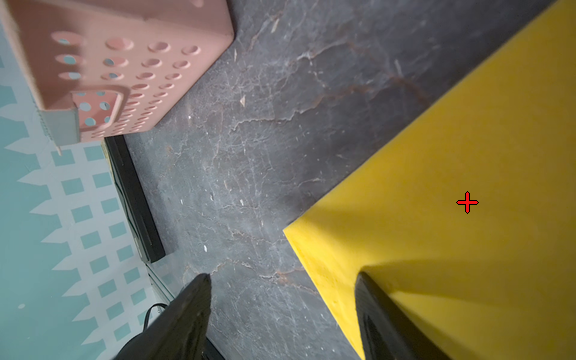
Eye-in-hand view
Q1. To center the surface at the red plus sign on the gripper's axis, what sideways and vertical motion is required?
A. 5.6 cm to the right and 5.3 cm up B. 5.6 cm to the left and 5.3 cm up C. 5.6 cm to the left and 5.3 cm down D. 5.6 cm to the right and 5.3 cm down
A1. A

